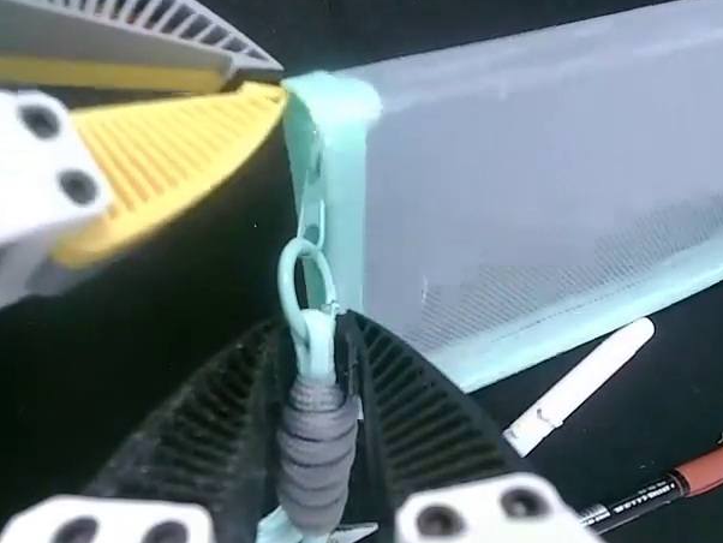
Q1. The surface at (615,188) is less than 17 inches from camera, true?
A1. Yes

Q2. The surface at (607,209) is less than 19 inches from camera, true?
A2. Yes

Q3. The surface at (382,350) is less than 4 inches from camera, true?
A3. No

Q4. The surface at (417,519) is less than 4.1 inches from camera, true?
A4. Yes

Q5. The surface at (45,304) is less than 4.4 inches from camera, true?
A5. No

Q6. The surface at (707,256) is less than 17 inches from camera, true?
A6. Yes

